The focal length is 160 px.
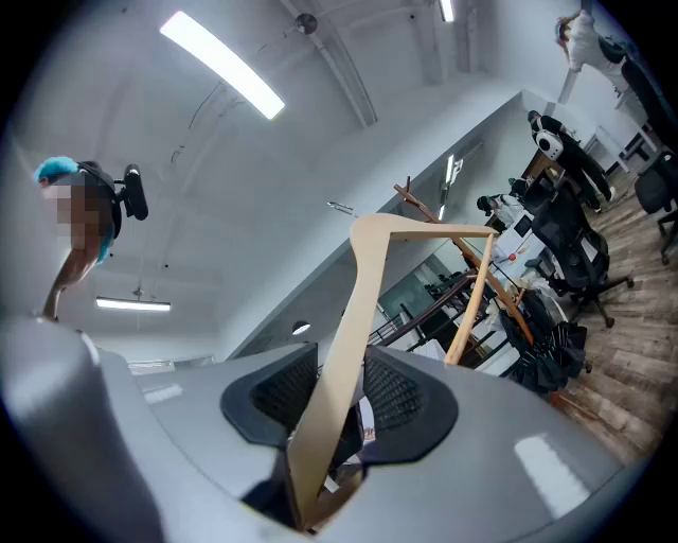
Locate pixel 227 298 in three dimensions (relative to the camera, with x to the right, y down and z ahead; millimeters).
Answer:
(-2460, 668, 2915)

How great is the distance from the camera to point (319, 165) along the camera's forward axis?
2.267m

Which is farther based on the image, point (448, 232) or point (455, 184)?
point (455, 184)

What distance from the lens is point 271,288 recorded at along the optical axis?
91.80 inches

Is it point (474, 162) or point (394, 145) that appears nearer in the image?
point (394, 145)

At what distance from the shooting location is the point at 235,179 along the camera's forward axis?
1829 millimetres

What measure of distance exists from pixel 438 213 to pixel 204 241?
7272 millimetres

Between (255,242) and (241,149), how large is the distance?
1.553 m

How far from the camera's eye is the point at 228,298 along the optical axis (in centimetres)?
289.2

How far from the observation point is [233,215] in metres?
2.209

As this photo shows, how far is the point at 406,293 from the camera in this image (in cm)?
668.6

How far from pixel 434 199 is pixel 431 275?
3.161m

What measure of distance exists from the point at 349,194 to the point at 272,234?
4.640 ft

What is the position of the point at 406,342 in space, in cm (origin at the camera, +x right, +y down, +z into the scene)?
(226.9, 270.4, 522.6)

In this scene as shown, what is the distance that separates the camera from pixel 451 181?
347.6 cm

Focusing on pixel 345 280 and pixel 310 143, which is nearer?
pixel 310 143

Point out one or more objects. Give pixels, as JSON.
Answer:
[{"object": "wooden hanger", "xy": [364, 286]}]

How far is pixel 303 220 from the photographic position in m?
2.258
